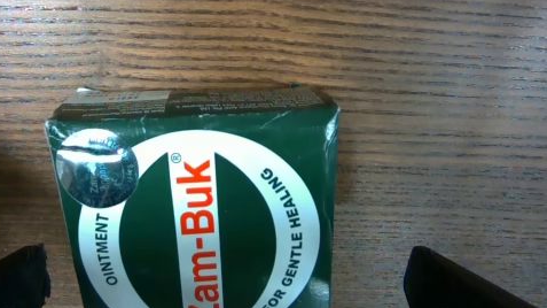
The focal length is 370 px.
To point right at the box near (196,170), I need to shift 0.6 centimeters to the left and 3.0 centimeters up.
